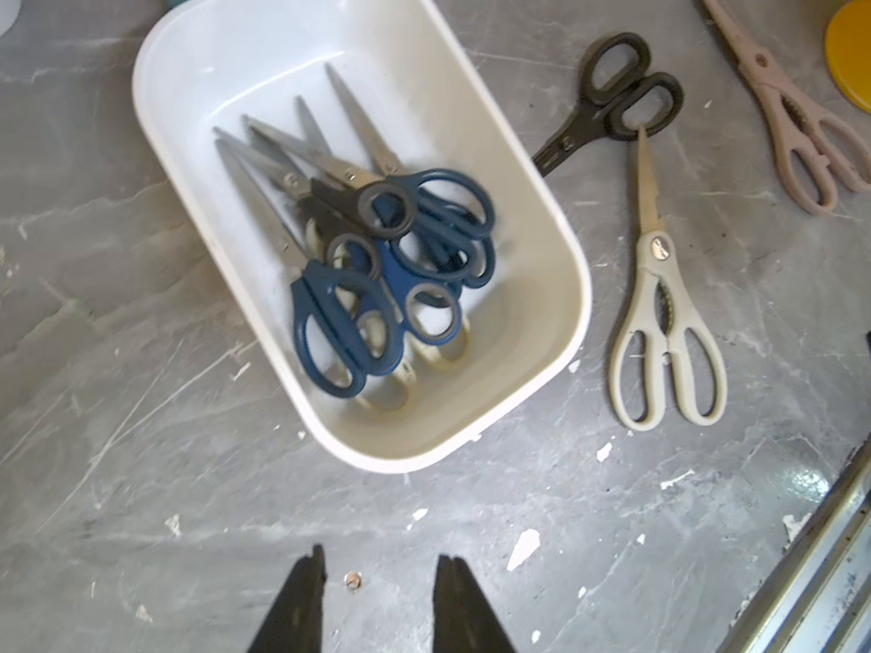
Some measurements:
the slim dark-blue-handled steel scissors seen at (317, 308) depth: 25 centimeters.
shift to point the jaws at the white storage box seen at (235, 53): 8 centimeters left, then 10 centimeters up.
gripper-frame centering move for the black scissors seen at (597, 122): 16 centimeters right, then 6 centimeters up.
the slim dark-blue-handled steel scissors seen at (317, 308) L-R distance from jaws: 3 centimeters left.
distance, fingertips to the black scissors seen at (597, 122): 33 centimeters.
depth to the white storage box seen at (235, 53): 27 centimeters.
